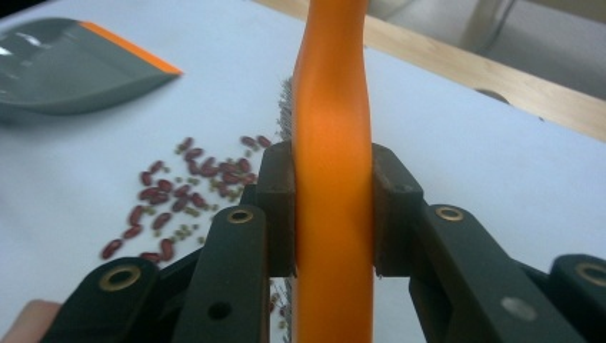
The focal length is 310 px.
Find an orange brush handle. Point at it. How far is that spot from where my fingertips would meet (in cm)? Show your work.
Where the fingertips would meet: pixel (327, 189), depth ~ 11.2 cm
Orange brush handle: pixel (330, 116), depth ~ 7.3 cm
Forward = object depth - fingertip depth = 7.3 - 11.2 = -3.9 cm
Right of the fingertips ~ -0.2 cm
Down from the fingertips ~ -1.9 cm
Straight-line distance = sqrt(forward**2 + right**2 + down**2) = sqrt((-3.9)**2 + (-0.2)**2 + (-1.9)**2) = 4.3 cm
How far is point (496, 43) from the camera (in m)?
1.30
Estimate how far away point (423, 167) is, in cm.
27.0
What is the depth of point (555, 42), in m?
1.20
